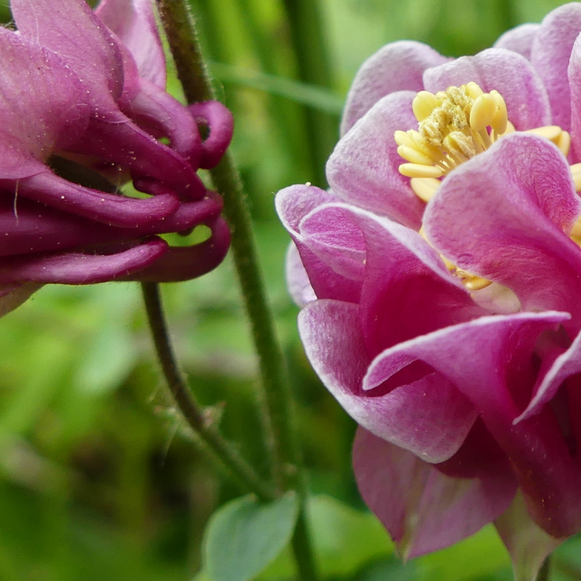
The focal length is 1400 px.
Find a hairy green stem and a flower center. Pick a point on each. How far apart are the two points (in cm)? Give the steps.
Hairy green stem: at (190, 405), depth ≈ 13.2 cm
Flower center: at (473, 136), depth ≈ 12.6 cm
Gap in the image plane ≈ 3.6 cm
Depth gap = 13.2 − 12.6 = 0.6 cm
Distance = √(gap in the image plane² + depth gap²) = √(3.6² + 0.6²) = 3.6 cm
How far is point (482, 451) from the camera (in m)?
0.123
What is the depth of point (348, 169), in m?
0.127
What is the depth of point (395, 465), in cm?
12.9
